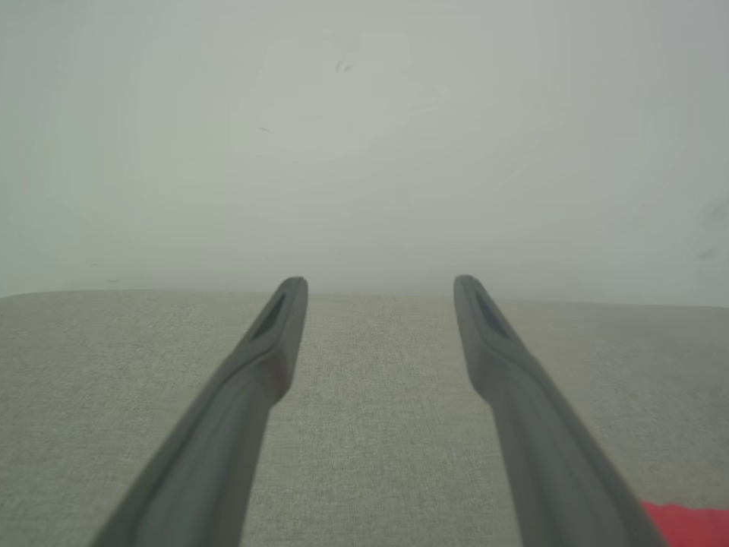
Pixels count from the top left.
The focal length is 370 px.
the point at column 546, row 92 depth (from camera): 53 cm
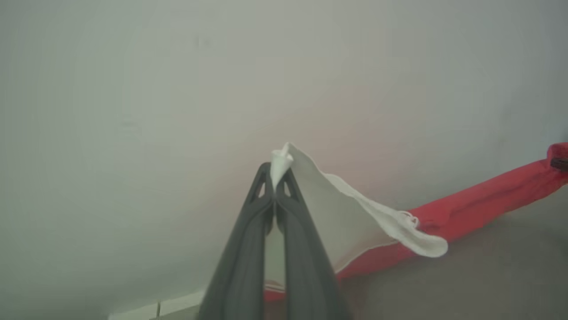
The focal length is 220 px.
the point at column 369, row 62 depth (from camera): 34 cm
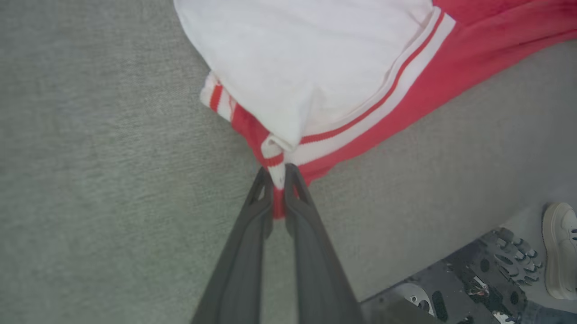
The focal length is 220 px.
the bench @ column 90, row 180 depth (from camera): 11 cm
